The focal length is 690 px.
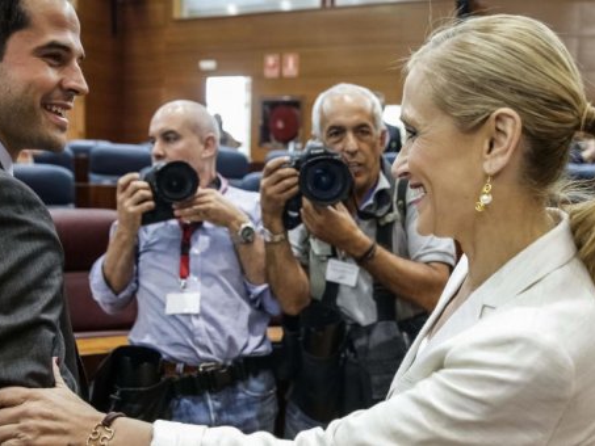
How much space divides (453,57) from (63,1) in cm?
55

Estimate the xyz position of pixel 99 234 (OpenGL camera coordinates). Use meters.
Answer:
(-0.77, -0.04, -2.63)

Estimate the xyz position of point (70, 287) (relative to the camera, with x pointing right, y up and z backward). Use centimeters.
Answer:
(-86, -25, -257)

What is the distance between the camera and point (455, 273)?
1.12 meters

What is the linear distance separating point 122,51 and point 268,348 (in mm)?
8675

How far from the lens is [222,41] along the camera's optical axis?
28.7 ft

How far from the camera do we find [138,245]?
185 centimetres

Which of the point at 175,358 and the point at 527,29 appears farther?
the point at 175,358

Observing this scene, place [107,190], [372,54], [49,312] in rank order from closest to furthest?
[49,312]
[107,190]
[372,54]

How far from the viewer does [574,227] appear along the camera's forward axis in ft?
2.97

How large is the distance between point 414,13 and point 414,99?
7.12m

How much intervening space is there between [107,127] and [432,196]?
9341 millimetres

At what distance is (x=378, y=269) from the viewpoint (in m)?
1.59

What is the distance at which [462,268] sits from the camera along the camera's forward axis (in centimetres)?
110

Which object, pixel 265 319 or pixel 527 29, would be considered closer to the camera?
pixel 527 29

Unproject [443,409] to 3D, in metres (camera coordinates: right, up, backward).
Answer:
(0.16, -0.21, -0.77)

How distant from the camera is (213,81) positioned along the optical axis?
352 inches

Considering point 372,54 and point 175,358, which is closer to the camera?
point 175,358

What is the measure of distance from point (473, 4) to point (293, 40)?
5691mm

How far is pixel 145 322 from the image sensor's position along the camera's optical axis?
178cm

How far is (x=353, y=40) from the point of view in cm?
800

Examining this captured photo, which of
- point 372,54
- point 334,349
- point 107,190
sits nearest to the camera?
point 334,349

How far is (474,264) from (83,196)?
2792 mm
